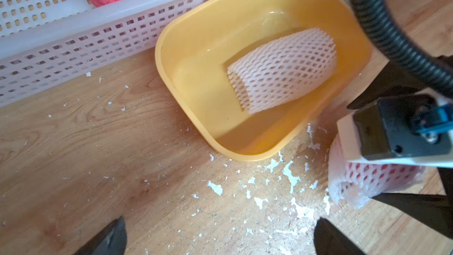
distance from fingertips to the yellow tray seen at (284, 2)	12.0 inches
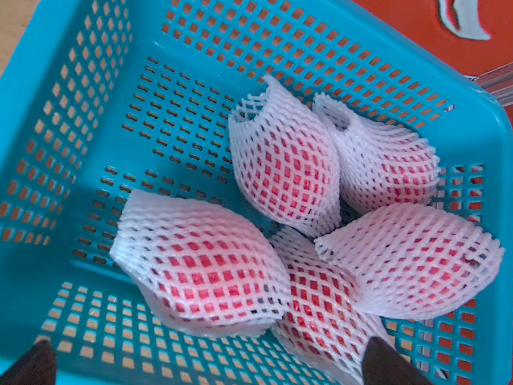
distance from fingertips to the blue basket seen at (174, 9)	9.3 inches
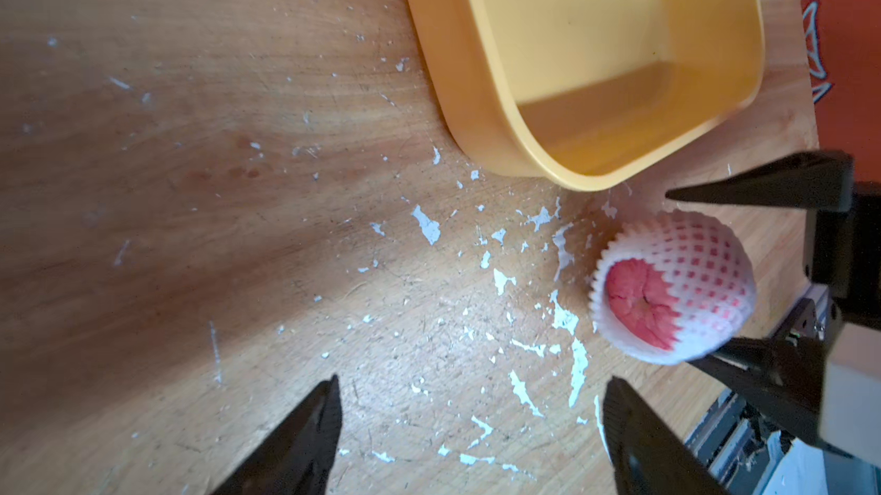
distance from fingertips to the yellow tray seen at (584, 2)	9.3 inches
